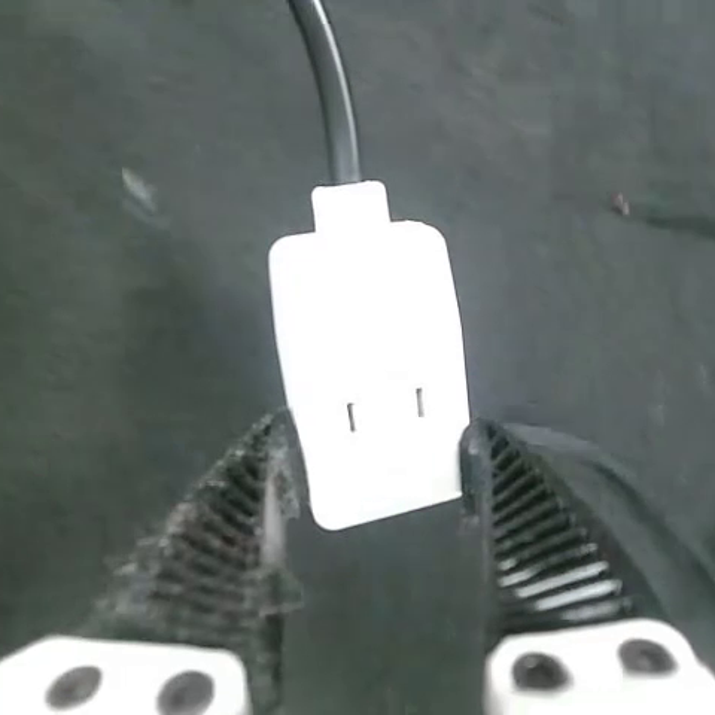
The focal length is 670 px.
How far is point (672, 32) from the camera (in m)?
0.195
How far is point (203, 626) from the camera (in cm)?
8.3
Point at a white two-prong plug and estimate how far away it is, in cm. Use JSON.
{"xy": [370, 349], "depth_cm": 12.4}
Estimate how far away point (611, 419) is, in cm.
21.6
